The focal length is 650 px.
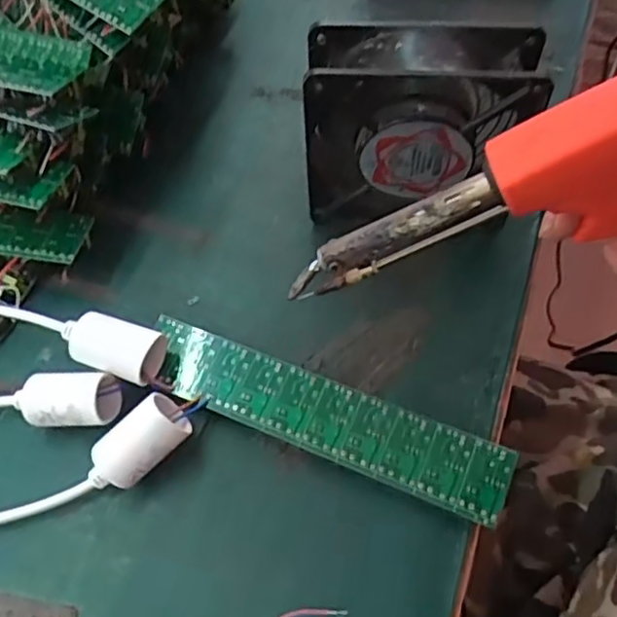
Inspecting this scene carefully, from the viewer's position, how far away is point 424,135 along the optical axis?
1.131ft

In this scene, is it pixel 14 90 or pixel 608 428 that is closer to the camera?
pixel 14 90

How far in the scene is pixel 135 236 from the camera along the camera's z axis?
0.420m

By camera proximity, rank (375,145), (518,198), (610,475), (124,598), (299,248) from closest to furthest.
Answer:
(518,198)
(124,598)
(375,145)
(299,248)
(610,475)

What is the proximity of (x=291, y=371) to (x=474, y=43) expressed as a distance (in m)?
0.191

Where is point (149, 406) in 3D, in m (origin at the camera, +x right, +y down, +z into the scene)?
(-0.078, 0.048, 0.322)

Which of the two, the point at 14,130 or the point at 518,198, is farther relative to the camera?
the point at 14,130

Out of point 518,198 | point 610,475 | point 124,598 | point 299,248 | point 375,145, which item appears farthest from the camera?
point 610,475

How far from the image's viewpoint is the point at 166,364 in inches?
14.10

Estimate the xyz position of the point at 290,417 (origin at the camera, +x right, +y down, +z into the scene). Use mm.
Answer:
(-9, 57, 339)

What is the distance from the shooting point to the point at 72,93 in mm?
363

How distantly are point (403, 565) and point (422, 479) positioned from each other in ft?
0.142

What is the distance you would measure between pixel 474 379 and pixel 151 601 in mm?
202

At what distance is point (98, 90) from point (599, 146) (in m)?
0.293

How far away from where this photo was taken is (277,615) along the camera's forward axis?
31.0cm

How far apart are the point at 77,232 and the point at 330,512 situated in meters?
0.219

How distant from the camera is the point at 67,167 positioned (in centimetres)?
37.3

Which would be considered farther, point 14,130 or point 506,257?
point 506,257

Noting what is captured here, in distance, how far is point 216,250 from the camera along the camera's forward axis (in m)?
0.408

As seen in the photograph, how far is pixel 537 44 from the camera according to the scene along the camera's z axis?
13.12 inches

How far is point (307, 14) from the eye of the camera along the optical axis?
0.518 m

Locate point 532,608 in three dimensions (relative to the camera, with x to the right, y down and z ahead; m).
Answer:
(0.154, 0.206, 0.449)

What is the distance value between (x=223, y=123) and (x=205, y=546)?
29.1 centimetres
